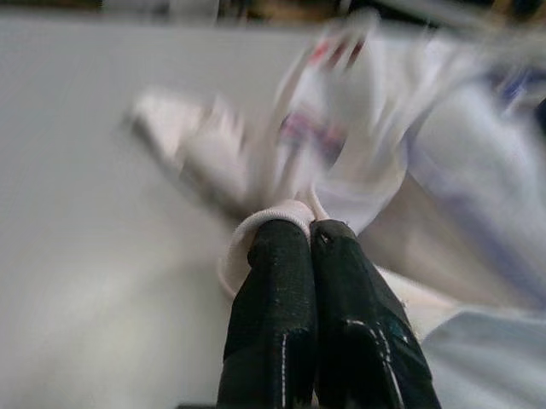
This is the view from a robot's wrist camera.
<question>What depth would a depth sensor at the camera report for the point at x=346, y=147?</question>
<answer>22.1 centimeters</answer>
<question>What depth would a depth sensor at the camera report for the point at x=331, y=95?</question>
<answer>23.6 centimeters</answer>
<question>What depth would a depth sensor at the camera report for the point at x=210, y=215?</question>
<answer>24.8 centimeters</answer>
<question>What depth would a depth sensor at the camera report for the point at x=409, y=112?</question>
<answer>20.0 centimeters</answer>
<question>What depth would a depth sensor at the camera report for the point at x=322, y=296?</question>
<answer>6.5 centimeters</answer>
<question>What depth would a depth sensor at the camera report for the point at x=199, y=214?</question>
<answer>24.8 centimeters</answer>
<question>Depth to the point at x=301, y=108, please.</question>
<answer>23.8 centimeters</answer>
